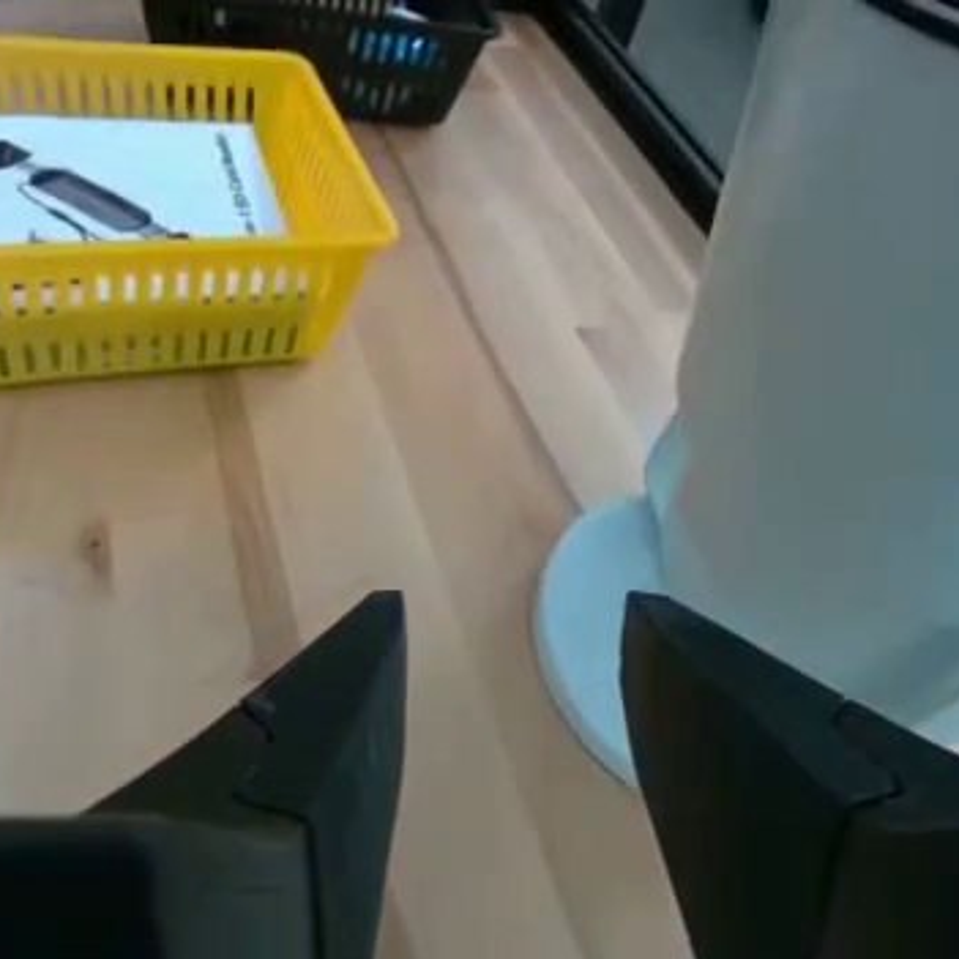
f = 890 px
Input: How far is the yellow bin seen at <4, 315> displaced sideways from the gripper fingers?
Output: 128 millimeters to the left, more or less.
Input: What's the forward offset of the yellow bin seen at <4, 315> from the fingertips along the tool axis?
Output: 140 millimeters in the pointing direction.
